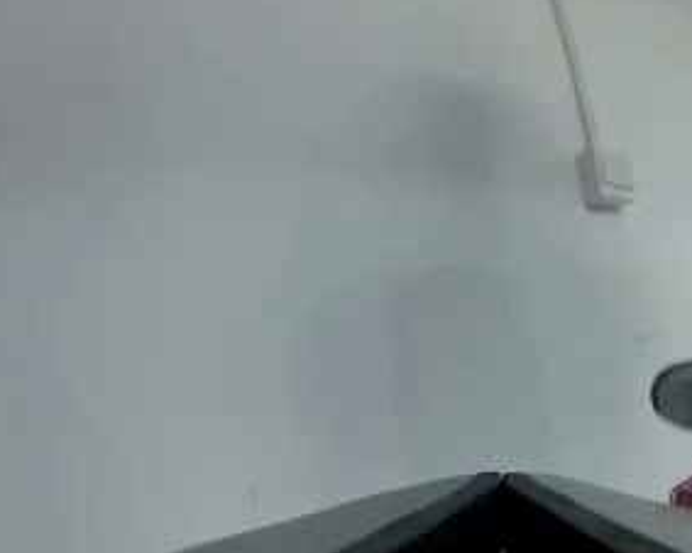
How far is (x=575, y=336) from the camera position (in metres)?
0.423

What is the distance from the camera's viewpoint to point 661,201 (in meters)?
0.489

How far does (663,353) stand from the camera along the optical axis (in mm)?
432

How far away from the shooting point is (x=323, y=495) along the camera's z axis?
365 mm

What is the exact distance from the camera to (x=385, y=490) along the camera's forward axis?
370 millimetres

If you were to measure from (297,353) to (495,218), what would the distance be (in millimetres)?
287

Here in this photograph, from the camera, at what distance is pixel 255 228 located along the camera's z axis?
1.363 feet

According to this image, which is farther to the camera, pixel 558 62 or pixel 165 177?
pixel 558 62

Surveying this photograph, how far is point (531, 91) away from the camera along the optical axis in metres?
0.495

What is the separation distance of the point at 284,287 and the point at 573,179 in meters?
0.429

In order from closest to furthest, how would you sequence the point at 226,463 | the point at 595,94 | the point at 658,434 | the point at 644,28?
the point at 226,463 < the point at 658,434 < the point at 595,94 < the point at 644,28

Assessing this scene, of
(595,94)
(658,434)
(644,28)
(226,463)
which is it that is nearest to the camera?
(226,463)

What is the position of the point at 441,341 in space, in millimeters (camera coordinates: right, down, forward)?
(104, 74, 407)

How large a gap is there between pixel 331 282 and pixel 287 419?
14.8 centimetres

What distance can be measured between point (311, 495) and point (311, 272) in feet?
0.758

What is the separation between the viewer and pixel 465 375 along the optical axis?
15.80 inches

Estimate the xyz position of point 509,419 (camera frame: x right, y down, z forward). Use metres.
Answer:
(0.186, 0.175, 0.393)

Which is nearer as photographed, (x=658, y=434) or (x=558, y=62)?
(x=658, y=434)

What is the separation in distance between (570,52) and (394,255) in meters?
0.511

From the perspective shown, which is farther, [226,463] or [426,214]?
[426,214]

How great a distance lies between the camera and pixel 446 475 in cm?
37.5

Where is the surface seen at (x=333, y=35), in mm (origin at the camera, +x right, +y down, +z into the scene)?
(-36, -320, 474)

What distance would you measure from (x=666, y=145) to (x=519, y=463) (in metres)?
0.668
